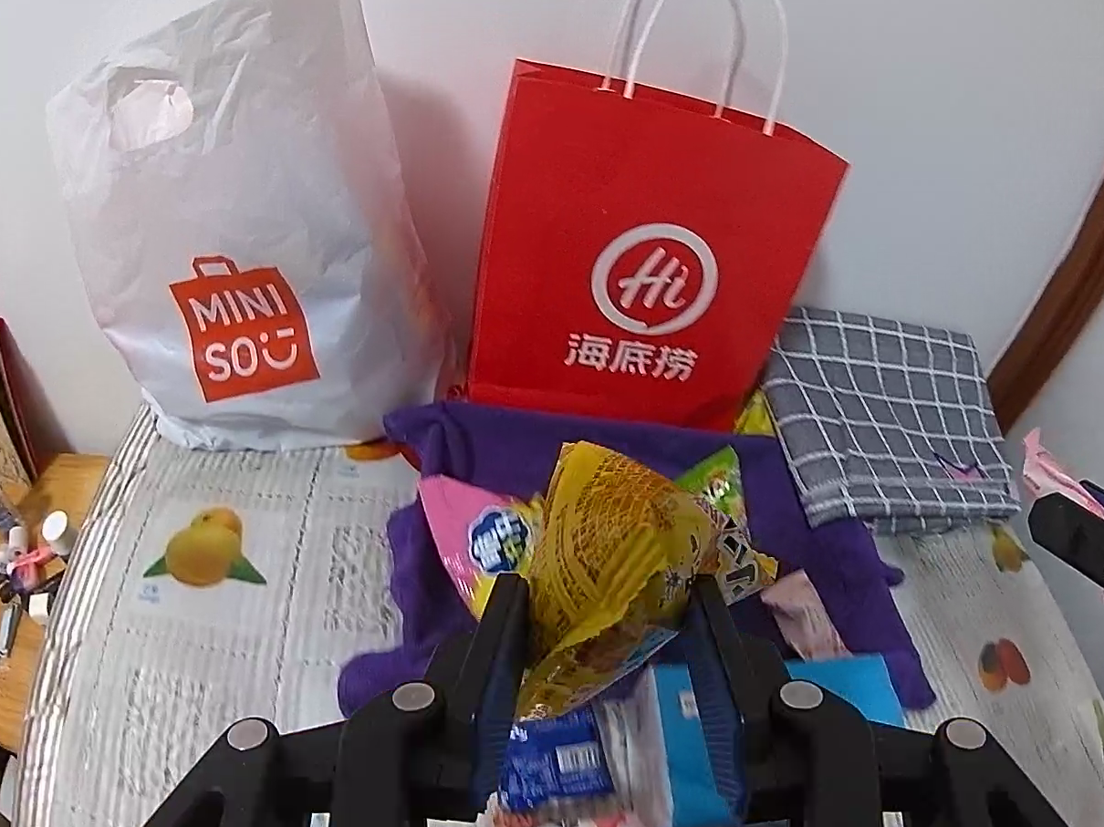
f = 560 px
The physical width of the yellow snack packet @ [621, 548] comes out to 33mm.
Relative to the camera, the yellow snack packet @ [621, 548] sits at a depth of 105mm.
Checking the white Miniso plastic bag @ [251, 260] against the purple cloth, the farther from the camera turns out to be the purple cloth.
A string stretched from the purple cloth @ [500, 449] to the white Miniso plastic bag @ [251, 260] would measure 222mm.
